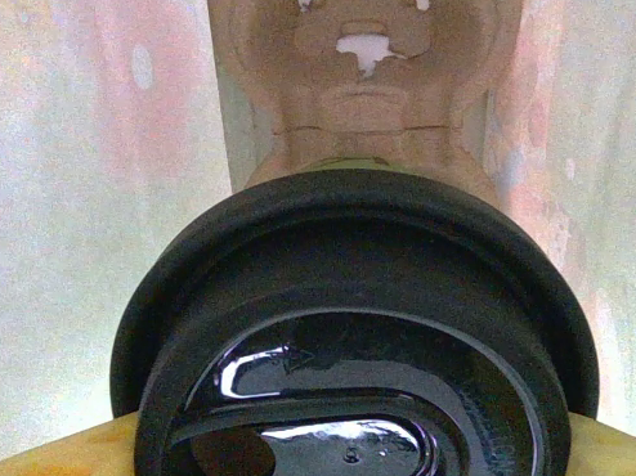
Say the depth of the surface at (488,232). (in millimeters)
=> Depth: 80 millimeters.
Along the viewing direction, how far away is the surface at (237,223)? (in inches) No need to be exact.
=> The depth is 3 inches.
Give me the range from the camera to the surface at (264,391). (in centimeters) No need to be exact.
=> Maybe 7 centimeters.
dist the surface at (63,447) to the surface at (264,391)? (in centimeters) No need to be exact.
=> Best guess: 3 centimeters.
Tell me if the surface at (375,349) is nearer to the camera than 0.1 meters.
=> Yes.
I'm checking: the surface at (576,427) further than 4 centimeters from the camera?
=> Yes.
